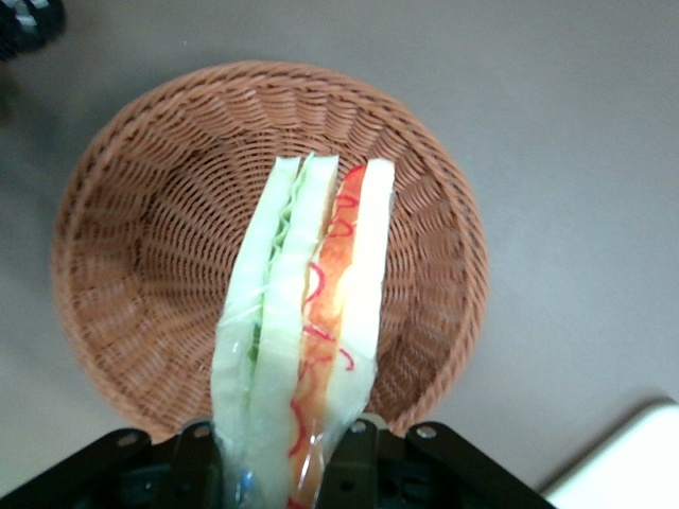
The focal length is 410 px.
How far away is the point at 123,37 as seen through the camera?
286mm

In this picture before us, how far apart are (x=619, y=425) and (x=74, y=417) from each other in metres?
0.499

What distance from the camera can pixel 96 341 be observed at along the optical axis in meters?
0.290

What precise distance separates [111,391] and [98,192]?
0.141 m

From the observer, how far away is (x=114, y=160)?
0.842 feet

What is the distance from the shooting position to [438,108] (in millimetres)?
311

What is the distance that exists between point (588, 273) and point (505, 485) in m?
0.315

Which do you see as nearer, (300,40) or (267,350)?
(267,350)

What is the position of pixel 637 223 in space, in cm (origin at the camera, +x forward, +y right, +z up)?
(34.2, 24.7, 3.1)

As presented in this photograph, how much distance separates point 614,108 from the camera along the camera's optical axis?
31.8 cm

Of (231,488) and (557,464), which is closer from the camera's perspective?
(231,488)

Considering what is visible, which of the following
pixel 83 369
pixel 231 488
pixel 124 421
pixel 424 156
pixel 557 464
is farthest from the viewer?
pixel 557 464

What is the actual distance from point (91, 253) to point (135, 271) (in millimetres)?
40

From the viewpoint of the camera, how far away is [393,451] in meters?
0.109

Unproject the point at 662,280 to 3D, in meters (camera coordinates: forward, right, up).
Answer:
(0.357, 0.279, -0.018)

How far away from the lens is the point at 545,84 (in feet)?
1.020

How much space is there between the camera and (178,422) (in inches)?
12.30
